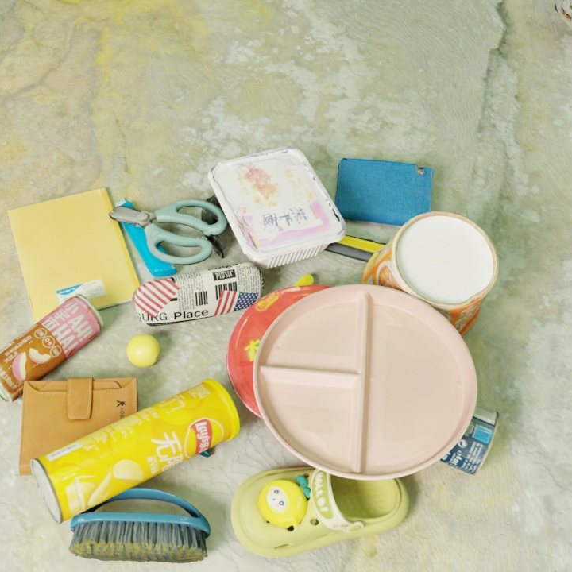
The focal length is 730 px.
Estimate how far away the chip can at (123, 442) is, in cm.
75.9
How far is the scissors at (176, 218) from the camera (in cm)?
97.4
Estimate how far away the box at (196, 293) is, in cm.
90.2
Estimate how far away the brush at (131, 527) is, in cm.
74.7
